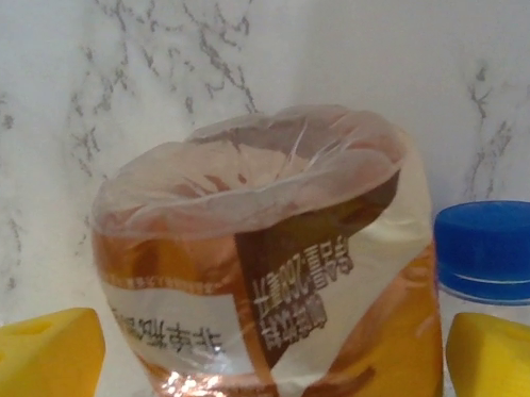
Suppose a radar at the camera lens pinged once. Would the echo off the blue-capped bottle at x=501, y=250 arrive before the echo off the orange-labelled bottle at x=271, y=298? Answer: No.
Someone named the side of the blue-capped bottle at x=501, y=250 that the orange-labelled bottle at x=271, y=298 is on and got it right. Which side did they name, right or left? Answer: Left.
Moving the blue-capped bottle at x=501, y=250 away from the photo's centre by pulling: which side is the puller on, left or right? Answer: Right.
